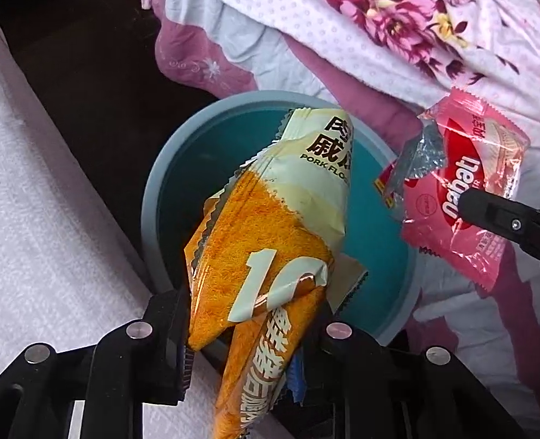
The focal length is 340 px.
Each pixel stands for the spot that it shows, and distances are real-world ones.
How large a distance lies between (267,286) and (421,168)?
13.1cm

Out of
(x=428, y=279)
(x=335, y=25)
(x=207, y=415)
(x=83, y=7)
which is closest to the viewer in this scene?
(x=207, y=415)

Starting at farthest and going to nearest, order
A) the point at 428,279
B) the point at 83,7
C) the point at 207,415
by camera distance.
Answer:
1. the point at 83,7
2. the point at 428,279
3. the point at 207,415

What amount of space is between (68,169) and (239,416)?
0.578 feet

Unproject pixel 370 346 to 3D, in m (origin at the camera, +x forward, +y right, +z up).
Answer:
(0.078, 0.026, -0.032)

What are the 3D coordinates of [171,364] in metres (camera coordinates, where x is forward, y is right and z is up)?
(0.073, -0.023, -0.036)

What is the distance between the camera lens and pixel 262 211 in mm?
84

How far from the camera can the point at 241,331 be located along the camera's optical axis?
0.298ft

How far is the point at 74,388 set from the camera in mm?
65

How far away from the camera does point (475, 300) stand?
0.338m

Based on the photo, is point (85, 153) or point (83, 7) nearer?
point (85, 153)

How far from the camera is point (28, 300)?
130 millimetres

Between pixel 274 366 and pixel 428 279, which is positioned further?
pixel 428 279

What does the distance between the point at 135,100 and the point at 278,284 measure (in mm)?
849

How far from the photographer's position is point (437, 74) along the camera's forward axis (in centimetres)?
24.1

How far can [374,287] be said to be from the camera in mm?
317

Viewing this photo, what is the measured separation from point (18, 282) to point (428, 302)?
0.446 metres

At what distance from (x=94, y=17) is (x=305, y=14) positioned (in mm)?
888

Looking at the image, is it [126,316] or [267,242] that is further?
[126,316]

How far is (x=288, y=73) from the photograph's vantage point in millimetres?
393

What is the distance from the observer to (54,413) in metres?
0.054

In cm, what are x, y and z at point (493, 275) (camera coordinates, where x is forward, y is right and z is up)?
(15.3, 12.3, -3.4)

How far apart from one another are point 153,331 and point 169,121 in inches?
31.32
